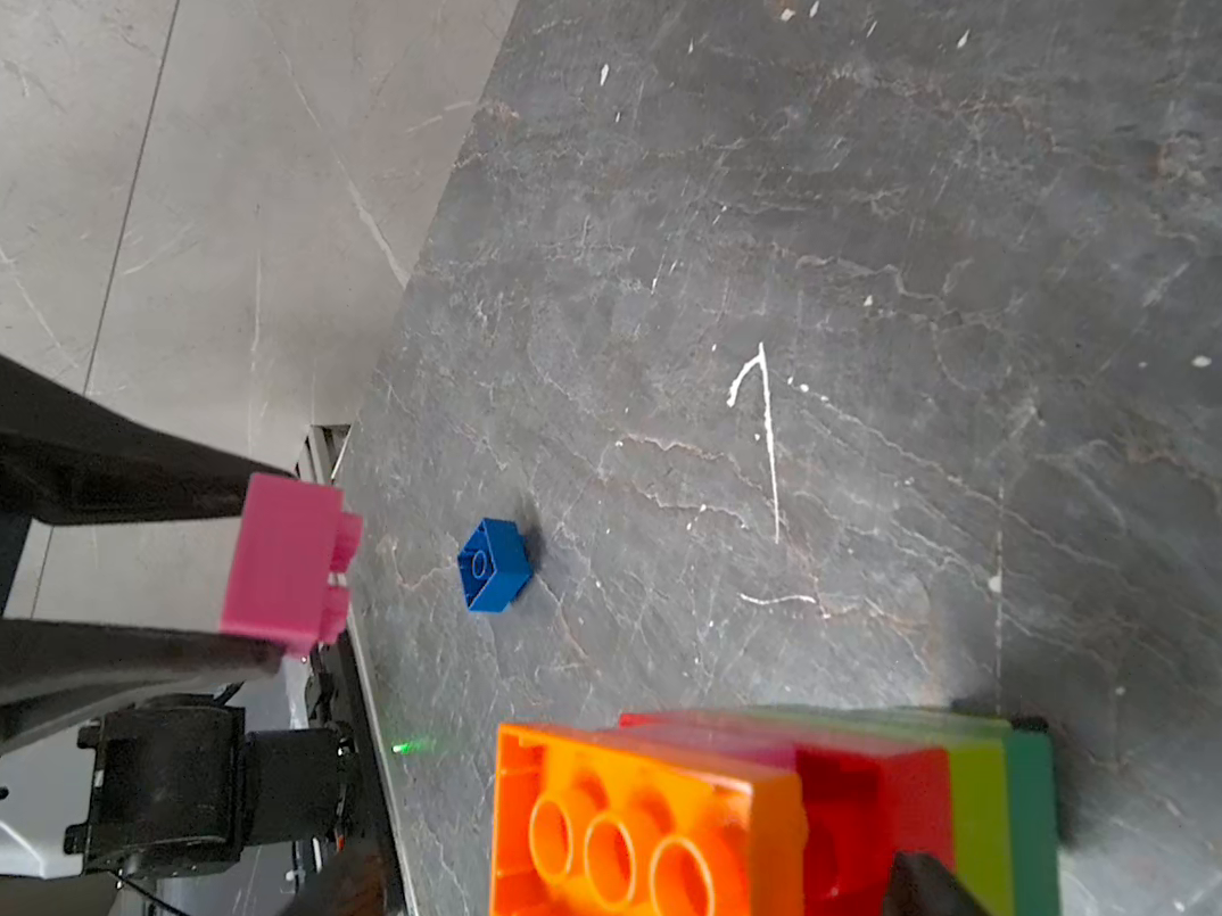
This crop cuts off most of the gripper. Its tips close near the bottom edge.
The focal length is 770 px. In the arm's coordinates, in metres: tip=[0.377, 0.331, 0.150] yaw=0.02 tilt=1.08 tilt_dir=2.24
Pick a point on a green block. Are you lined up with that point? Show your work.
Green block: pixel (967, 784)
Spot straight below the gripper: (709, 874)
Error right in the picture ≈ 0.008 m
Error up in the picture ≈ 0.009 m
Picture right, in the arm's axes = (cos(yaw), sin(yaw)) = (cos(0.02), sin(0.02)) = (1.000, 0.020)
Picture up, in the arm's axes = (-sin(yaw), cos(yaw)) = (-0.020, 1.000)
Move = error right * picture right + error up * picture up = 0.008 * (1.000, 0.020) + 0.009 * (-0.020, 1.000) = (0.008, 0.009) m
Goal = tip + move = (0.377, 0.331) + (0.008, 0.009) = (0.385, 0.340) m
Distance to move = sqrt(0.008^2 + 0.009^2) = 0.012 m
Lined up (within 0.02 m)? 0.012 < 0.02, so yes
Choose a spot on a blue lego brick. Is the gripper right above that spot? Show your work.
Blue lego brick: pixel (496, 567)
Spot straight below the gripper: (709, 874)
Error right in the picture ≈ -0.241 m
Error up in the picture ≈ 0.081 m
Picture right, in the arm's axes = (cos(yaw), sin(yaw)) = (cos(0.02), sin(0.02)) = (1.000, 0.020)
Picture up, in the arm's axes = (-sin(yaw), cos(yaw)) = (-0.020, 1.000)
Move = error right * picture right + error up * picture up = -0.241 * (1.000, 0.020) + 0.081 * (-0.020, 1.000) = (-0.243, 0.076) m
Goal = tip + move = (0.377, 0.331) + (-0.243, 0.076) = (0.134, 0.407) m
Distance to move = sqrt((-0.243)^2 + 0.076^2) = 0.255 m
Lined up (within 0.02 m)? 0.255 >= 0.02, so no
